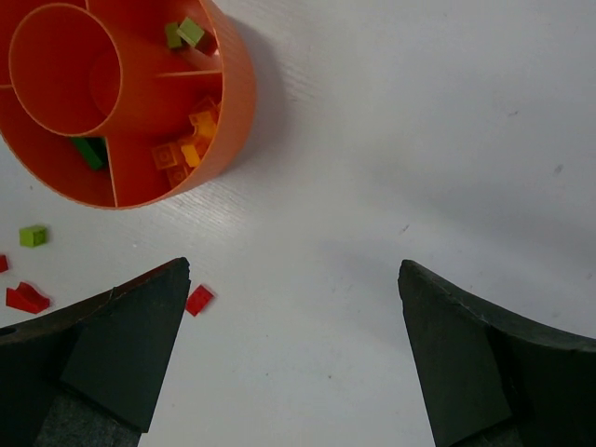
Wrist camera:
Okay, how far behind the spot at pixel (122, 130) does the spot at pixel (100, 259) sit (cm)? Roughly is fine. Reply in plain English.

Relative to the spot at pixel (122, 130), the spot at pixel (100, 259) is further back by 13 centimeters.

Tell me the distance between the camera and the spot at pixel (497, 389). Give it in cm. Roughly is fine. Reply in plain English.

The spot at pixel (497, 389) sits 7 centimeters from the camera.

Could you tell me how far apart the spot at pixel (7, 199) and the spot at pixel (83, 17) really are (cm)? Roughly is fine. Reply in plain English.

The real-world distance between the spot at pixel (7, 199) and the spot at pixel (83, 17) is approximately 24 centimeters.

